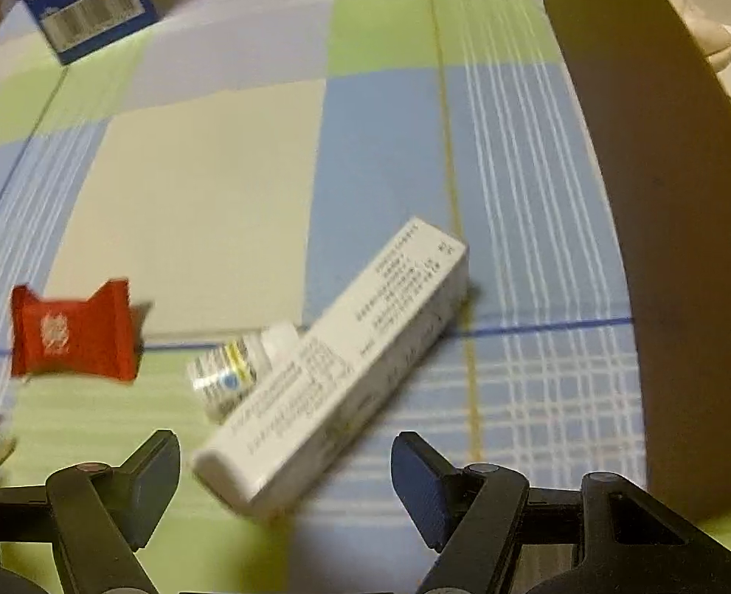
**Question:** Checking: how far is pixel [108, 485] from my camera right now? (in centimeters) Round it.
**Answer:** It's about 9 cm away.

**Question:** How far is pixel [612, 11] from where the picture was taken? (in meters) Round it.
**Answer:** Somewhere near 0.20 m.

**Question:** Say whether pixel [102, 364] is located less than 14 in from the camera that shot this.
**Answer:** Yes

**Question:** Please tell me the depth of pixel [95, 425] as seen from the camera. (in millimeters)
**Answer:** Depth: 223 mm.

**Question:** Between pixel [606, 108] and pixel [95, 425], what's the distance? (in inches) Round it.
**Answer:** Best guess: 11 in.

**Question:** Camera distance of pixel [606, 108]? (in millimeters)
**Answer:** 241 mm from the camera.

